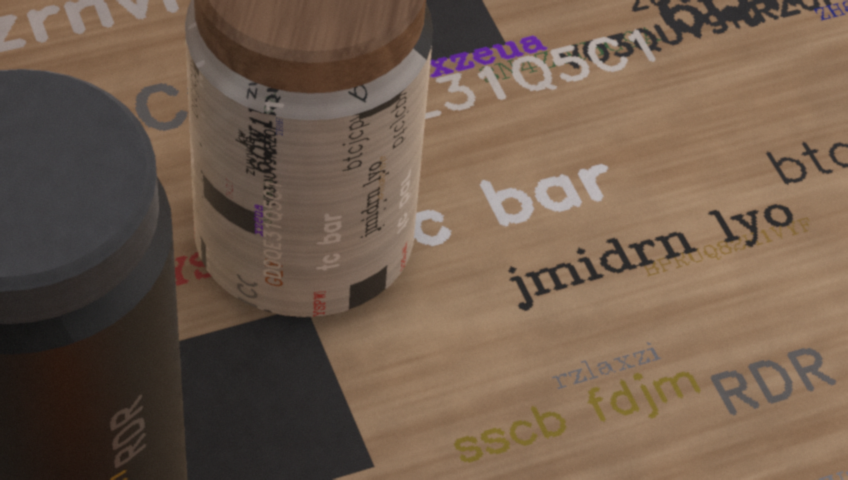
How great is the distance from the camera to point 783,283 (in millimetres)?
593

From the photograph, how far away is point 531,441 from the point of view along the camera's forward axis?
55.4 cm

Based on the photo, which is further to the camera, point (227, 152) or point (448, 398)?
point (448, 398)

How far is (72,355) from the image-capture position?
417 mm

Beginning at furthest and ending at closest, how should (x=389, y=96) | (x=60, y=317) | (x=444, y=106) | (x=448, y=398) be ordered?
(x=444, y=106)
(x=448, y=398)
(x=389, y=96)
(x=60, y=317)

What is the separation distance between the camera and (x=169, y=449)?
18.81 inches

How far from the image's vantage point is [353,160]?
0.52m

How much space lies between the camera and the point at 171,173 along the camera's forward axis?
0.60 meters

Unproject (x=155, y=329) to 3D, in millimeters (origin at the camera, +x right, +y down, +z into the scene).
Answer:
(-57, 19, 436)

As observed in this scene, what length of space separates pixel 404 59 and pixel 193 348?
0.11m

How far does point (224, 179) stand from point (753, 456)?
0.16 meters

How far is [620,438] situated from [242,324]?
11.0 centimetres

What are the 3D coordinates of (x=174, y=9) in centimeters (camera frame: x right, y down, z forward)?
(-7.9, -7.3, 64.6)

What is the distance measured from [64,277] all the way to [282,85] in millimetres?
112

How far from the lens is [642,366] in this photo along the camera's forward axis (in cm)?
57.2

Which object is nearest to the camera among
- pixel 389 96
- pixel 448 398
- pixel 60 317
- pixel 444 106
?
pixel 60 317

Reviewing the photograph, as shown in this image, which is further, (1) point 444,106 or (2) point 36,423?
(1) point 444,106

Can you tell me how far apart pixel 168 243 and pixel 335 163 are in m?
0.10

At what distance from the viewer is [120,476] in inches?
18.18

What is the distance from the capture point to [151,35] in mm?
638

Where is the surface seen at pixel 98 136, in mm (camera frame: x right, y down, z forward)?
(-67, -21, 421)
